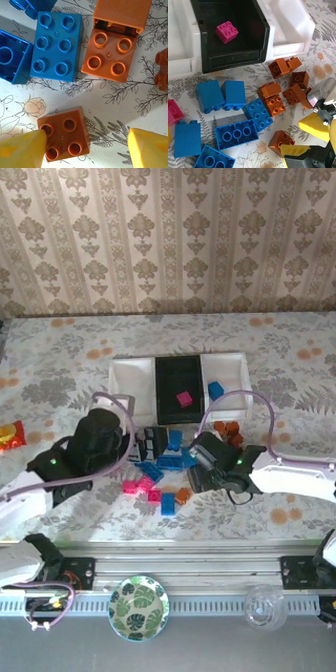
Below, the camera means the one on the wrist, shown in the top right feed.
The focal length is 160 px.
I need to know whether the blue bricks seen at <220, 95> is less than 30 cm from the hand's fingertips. yes
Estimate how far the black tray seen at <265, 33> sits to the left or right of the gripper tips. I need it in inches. 1.2 in right
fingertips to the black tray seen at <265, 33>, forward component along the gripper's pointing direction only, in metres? 0.209 m
